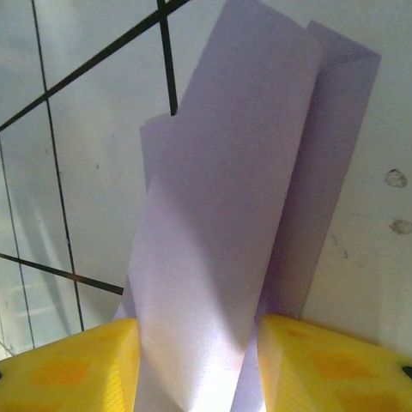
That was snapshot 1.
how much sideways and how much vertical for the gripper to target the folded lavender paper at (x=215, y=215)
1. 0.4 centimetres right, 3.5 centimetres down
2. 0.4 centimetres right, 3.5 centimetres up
2
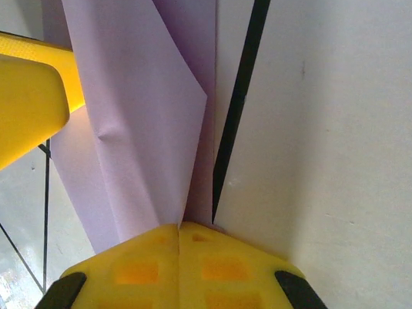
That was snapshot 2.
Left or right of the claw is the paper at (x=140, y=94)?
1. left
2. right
1
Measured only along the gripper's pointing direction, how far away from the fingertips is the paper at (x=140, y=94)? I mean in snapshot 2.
1.7 centimetres
